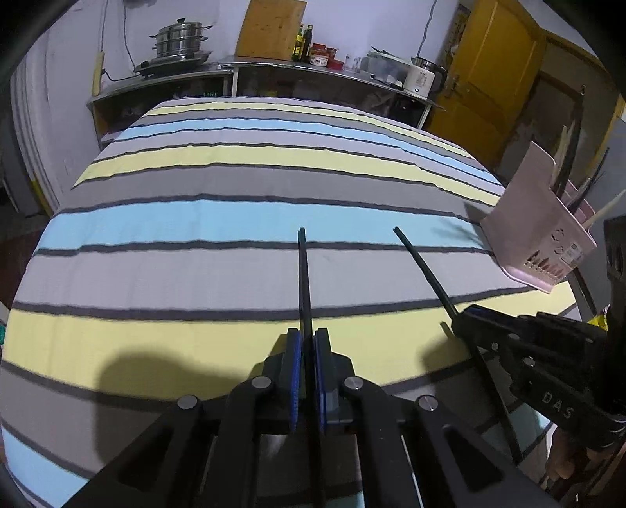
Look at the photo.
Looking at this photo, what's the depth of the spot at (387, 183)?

24.3 cm

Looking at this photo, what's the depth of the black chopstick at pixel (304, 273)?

15.3 cm

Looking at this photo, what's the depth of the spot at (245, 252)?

15.4 cm

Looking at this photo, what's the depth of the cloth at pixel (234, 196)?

18.3 cm

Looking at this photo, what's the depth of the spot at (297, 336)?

11.3 cm

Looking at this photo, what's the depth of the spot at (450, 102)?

99.1 cm

